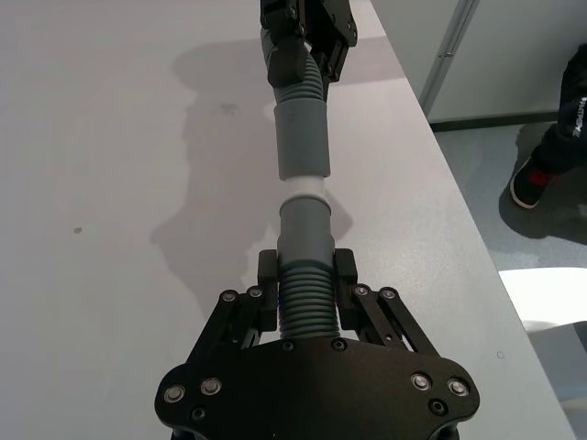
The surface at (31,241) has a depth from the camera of 0.25 metres.
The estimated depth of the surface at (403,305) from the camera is 0.15 metres.
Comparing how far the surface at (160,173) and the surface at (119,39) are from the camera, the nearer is the surface at (160,173).
